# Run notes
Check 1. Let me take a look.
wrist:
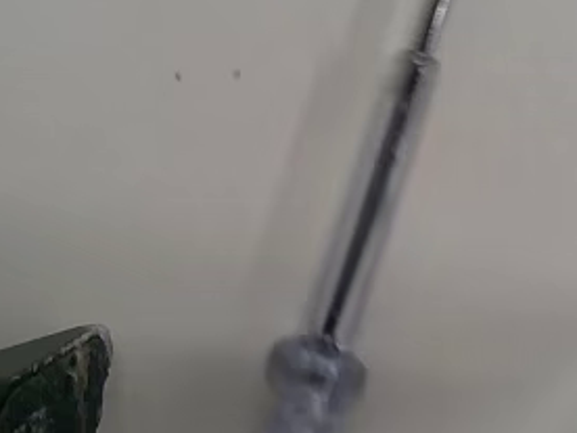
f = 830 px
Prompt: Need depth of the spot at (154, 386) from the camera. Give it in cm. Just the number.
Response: 10.9

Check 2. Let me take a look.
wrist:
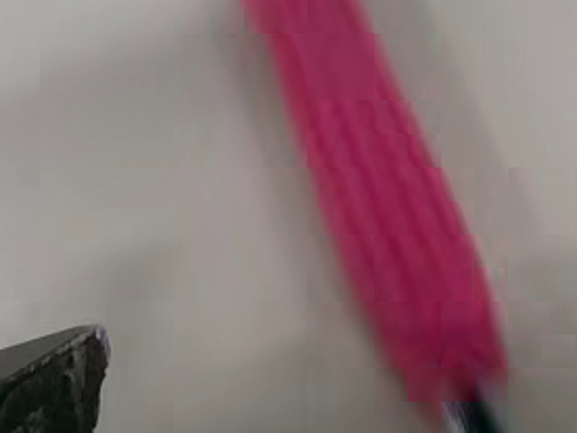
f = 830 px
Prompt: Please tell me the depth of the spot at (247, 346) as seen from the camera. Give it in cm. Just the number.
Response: 12.8

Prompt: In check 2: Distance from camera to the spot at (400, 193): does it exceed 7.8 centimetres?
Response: Yes

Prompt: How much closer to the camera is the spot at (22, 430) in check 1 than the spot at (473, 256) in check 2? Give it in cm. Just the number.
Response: 5.5

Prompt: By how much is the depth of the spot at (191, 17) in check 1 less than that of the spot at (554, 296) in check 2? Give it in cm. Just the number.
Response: 2.1

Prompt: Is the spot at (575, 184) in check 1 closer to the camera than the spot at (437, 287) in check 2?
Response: Yes

